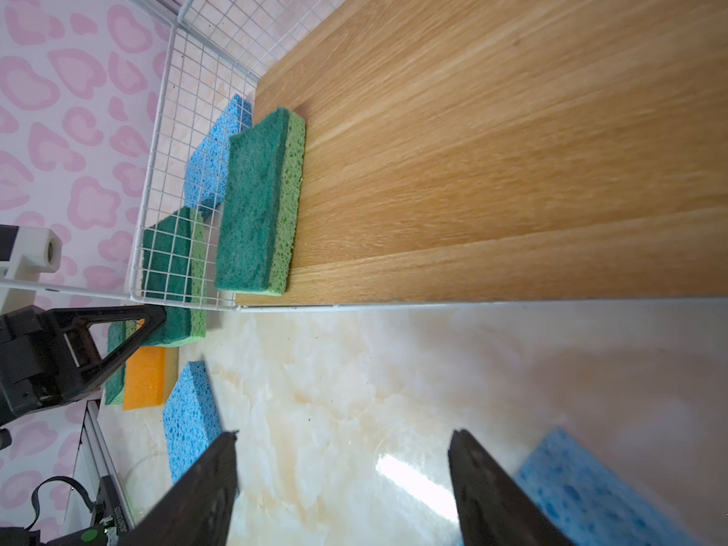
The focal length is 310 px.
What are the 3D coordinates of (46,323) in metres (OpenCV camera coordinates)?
(-0.239, 0.035, 0.211)

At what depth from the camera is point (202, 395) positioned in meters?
0.259

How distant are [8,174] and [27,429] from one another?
415mm

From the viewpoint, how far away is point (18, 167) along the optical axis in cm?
45.6

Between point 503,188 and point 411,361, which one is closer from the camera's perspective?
point 503,188

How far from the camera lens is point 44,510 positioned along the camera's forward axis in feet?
1.727

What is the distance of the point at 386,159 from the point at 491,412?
121mm

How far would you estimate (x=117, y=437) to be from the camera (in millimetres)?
419

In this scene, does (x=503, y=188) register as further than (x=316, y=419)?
No

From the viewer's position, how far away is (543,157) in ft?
0.384

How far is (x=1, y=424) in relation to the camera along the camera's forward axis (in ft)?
0.658

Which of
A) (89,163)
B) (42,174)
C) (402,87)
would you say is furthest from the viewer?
(89,163)

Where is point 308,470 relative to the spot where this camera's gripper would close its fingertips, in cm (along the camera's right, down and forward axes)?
(-2.6, 6.1, 8.9)

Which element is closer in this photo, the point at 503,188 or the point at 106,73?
the point at 503,188

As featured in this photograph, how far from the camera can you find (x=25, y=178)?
1.520 feet

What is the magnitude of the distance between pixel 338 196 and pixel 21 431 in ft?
2.411

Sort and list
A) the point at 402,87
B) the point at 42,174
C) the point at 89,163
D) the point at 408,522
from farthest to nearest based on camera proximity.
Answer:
the point at 89,163
the point at 42,174
the point at 402,87
the point at 408,522

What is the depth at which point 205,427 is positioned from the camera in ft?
0.792

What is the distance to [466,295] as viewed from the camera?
0.127 m

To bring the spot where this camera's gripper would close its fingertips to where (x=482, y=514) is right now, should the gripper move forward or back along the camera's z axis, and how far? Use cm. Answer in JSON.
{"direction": "back", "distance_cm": 1.8}

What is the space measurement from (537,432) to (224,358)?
0.782 feet

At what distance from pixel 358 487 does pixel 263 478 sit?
0.288 ft

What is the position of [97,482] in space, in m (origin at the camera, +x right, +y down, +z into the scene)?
(-0.415, 0.306, 0.442)

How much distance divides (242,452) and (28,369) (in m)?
0.155

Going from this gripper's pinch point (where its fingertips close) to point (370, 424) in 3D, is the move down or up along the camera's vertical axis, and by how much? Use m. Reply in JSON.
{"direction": "down", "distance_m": 0.024}

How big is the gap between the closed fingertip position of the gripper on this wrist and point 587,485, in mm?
74

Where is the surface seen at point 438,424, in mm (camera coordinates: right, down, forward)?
(33, 63, 140)
